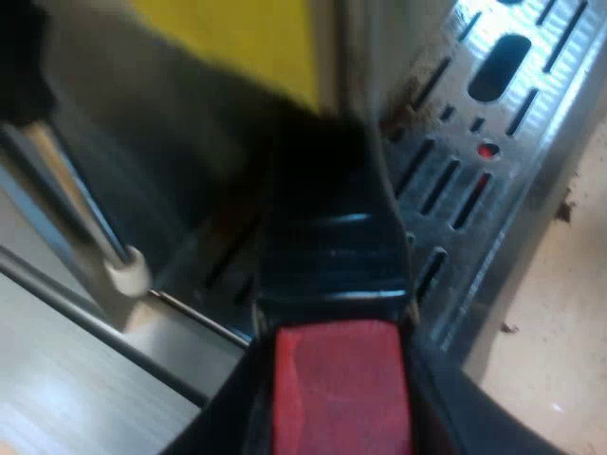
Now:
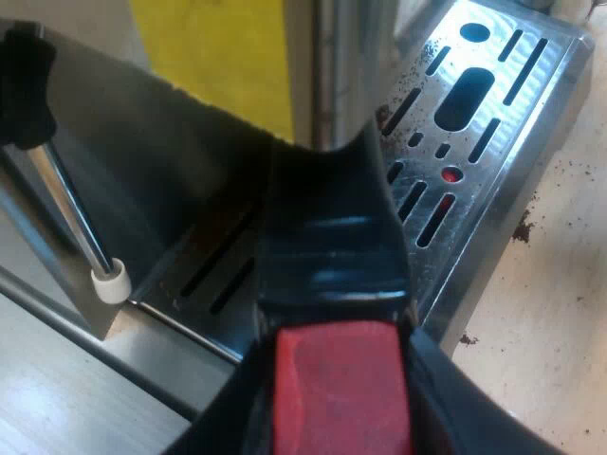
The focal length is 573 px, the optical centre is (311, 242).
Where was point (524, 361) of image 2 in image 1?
[568, 350]
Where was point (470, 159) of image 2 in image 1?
[508, 133]
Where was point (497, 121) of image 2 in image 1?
[536, 91]
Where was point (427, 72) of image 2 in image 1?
[458, 39]
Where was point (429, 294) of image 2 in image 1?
[466, 280]
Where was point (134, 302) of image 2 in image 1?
[156, 293]
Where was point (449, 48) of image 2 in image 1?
[481, 13]
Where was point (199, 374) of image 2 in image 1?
[222, 368]
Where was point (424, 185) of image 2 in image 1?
[458, 163]
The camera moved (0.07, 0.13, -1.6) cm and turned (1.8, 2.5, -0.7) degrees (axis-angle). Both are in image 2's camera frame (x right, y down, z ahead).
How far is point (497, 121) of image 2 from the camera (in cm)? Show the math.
Same point in image 1: (536, 91)
Lens distortion: small
With the camera's turn undone = (536, 91) rotated by (-1.8, -2.5, 0.7) degrees = (508, 115)
Shift in x = 508 - 497 = 11 px
Pixels from centre = 508 - 311 = 197 px
Depth = (focal length · move right - pixels from centre · move ahead) / shift = (573 · 0.07 - 197 · (-1.6)) / 11 = (40.11 - (-315.2)) / 11 = 355.31 / 11 = 32.3 cm
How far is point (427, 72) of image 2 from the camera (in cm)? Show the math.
Same point in image 1: (458, 39)
Lens distortion: small
With the camera's turn undone = (458, 39) rotated by (-1.8, -2.5, 0.7) degrees = (433, 63)
Shift in y = 63 - 72 = -9 px, too small to triangulate
Estimated depth ≈ 33.9 cm
